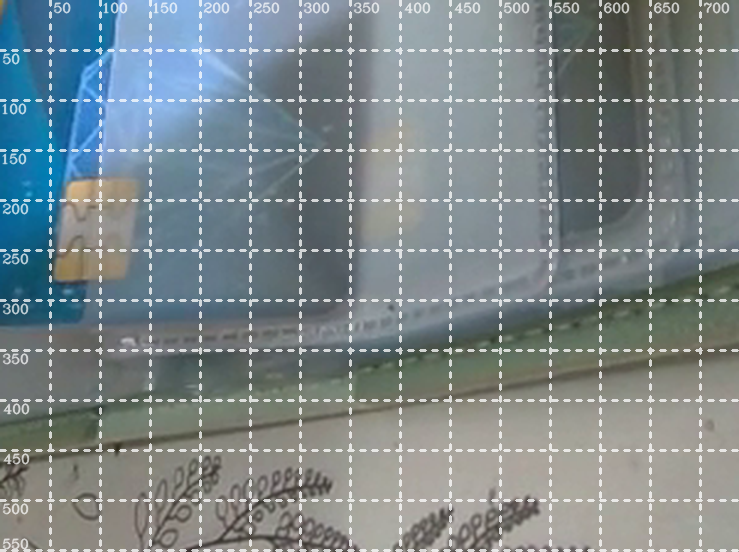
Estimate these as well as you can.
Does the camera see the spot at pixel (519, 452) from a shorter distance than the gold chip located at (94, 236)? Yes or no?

yes

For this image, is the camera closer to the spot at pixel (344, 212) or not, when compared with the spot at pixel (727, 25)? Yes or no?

no

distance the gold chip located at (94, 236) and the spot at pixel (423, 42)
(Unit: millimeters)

Estimated: 40 millimeters.

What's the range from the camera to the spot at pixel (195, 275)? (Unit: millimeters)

Somewhere near 102 millimeters.

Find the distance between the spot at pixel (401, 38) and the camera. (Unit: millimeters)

99 millimeters from the camera.

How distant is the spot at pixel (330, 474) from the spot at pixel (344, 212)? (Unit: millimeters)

Roughly 27 millimeters.

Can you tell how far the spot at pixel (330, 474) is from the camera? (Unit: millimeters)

The spot at pixel (330, 474) sits about 100 millimeters away.

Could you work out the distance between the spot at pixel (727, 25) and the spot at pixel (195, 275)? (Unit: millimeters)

They're about 58 millimeters apart.

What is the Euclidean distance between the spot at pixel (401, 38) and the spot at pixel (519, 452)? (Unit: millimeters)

Somewhere around 44 millimeters.

